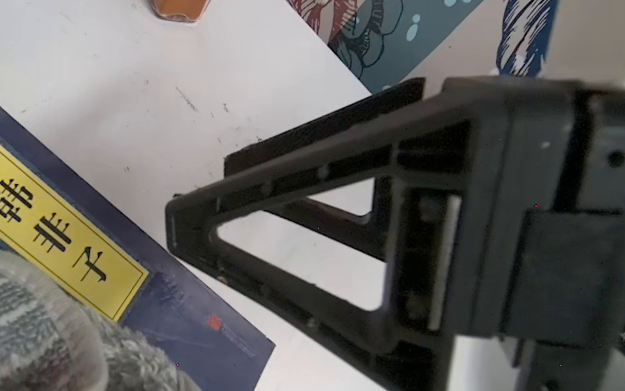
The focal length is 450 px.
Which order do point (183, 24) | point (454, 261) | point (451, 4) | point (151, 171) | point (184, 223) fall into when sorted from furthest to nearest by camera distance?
point (451, 4)
point (183, 24)
point (151, 171)
point (184, 223)
point (454, 261)

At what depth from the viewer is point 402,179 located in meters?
0.11

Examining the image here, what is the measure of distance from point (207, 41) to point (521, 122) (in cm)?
32.0

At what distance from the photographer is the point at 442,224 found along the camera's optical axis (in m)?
0.11

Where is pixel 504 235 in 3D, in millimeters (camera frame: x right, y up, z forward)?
(37, -9, 107)

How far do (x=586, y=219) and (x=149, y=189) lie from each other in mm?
210

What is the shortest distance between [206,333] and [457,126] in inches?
6.30

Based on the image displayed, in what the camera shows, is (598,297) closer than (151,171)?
Yes

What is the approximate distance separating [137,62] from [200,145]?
0.233ft

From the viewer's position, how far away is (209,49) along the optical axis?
14.68 inches

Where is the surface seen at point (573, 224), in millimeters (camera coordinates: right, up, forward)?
(49, -7, 107)

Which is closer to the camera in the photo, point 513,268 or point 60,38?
point 513,268

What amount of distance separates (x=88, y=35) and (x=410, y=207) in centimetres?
26.3

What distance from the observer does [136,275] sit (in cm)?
19.6

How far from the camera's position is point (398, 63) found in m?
0.58

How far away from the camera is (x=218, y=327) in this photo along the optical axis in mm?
229

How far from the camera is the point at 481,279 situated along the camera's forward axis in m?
0.11

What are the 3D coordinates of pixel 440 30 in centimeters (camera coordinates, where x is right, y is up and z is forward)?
(12.2, 15.8, 55.7)

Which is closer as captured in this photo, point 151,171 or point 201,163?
point 151,171

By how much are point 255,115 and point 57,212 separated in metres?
0.21

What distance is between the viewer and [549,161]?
104mm

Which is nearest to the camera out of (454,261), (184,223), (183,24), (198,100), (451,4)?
(454,261)

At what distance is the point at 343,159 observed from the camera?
120 millimetres
